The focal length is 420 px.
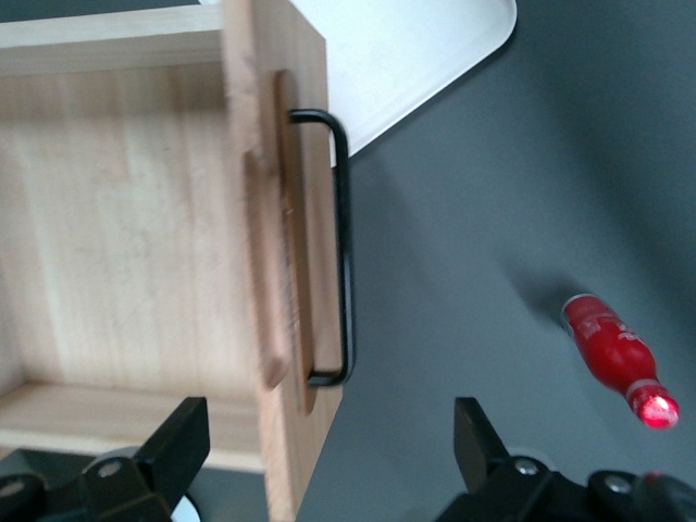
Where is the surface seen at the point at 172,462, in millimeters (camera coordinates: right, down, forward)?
(-50, 55, 114)

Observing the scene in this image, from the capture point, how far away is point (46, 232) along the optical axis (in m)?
0.349

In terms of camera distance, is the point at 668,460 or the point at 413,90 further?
the point at 668,460

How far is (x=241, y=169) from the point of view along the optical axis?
203 mm

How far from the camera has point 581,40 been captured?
411 millimetres

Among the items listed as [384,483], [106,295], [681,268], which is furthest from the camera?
[384,483]

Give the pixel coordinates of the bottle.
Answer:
(617, 358)

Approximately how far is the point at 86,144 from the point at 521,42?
41.3 cm

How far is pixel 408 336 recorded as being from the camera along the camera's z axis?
527 millimetres

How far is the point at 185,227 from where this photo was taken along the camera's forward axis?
0.326 metres

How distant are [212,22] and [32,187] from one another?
233mm

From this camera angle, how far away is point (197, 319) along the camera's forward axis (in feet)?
1.124

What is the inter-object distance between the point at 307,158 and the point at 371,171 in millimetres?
237

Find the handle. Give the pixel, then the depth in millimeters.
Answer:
(342,249), 238 millimeters

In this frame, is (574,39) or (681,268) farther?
(681,268)

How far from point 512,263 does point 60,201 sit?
1.466ft

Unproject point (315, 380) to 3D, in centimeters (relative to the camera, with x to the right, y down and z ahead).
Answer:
(-2.4, 7.6, 26.7)

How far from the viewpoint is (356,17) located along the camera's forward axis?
1.473ft

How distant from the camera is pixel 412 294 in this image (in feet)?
1.680
